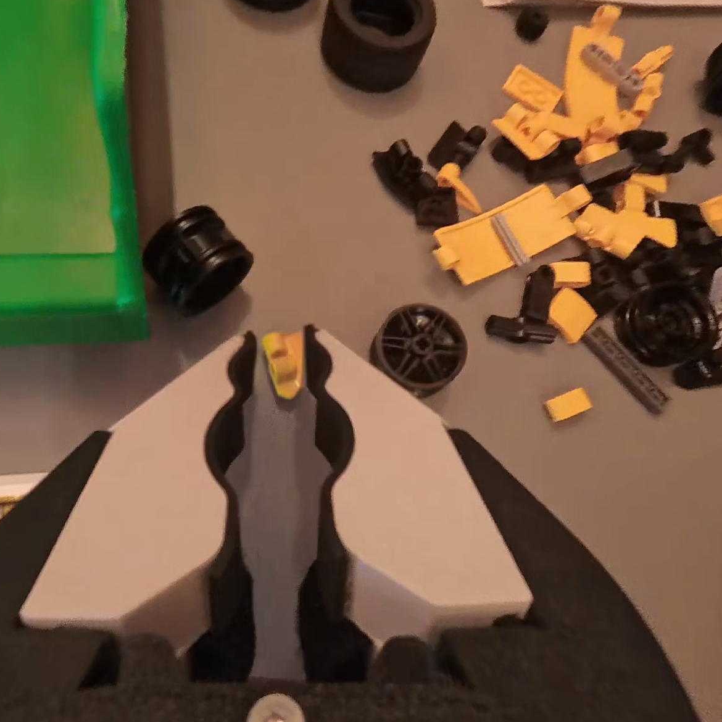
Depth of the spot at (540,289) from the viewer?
202 mm
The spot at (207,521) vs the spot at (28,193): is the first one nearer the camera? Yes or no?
Yes
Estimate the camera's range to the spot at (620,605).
70 mm
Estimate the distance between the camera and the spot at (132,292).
109 mm
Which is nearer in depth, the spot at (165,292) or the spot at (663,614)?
The spot at (165,292)
